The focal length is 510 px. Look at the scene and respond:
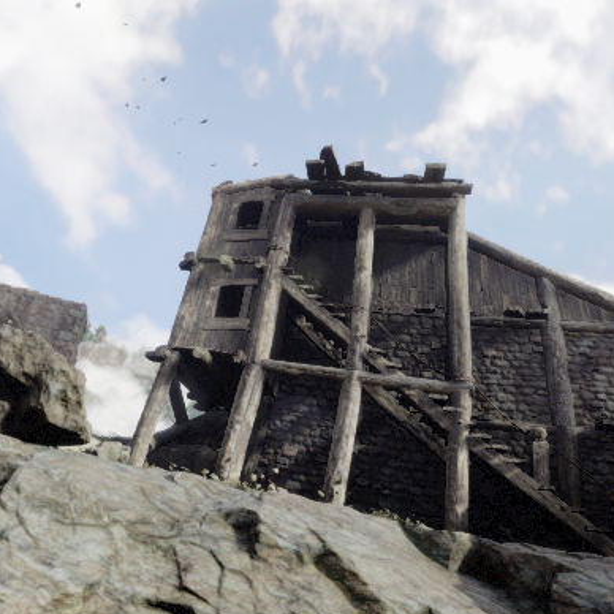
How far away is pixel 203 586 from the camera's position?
541 cm

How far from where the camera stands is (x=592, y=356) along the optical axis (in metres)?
13.6

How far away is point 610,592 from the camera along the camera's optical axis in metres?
7.15

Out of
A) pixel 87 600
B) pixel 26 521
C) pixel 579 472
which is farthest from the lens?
pixel 579 472

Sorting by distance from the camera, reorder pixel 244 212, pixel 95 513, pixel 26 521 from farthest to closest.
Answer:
1. pixel 244 212
2. pixel 95 513
3. pixel 26 521

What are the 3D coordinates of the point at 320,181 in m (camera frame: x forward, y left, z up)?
(14.28, -0.29, 3.44)

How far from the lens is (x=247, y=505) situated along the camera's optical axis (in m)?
6.86

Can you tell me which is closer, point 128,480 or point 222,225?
point 128,480

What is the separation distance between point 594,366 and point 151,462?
11373 millimetres

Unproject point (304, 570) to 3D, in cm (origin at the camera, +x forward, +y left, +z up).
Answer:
(622, 5, -330)

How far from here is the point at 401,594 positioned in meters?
6.11

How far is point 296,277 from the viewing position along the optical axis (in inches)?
513

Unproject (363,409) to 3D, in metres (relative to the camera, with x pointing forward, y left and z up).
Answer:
(13.45, -1.40, -2.71)

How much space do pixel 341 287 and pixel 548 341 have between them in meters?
5.63

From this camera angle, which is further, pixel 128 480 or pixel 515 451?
pixel 515 451

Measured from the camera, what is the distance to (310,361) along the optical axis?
1433cm

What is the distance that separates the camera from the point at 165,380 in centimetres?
1209

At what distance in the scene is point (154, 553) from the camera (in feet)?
19.0

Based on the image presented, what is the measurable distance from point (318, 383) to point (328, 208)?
4817 millimetres

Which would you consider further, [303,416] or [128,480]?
[303,416]

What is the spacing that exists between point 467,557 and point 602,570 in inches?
71.0

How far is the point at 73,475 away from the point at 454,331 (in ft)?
28.9

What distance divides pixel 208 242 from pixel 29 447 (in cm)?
846
